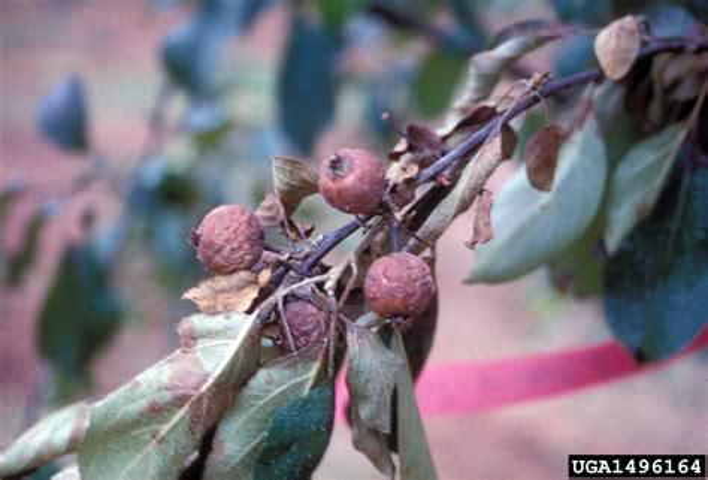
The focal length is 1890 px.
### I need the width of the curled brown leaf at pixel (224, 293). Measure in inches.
0.4 inches

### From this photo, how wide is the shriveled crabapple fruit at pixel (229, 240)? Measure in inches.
0.7 inches

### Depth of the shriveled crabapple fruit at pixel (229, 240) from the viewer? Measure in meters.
0.487 meters

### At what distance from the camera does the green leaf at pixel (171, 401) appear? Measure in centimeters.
47.8 centimeters

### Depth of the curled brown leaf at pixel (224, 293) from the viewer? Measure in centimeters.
49.0 centimeters

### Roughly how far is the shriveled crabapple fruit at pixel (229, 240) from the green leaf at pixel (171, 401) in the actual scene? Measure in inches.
1.7 inches

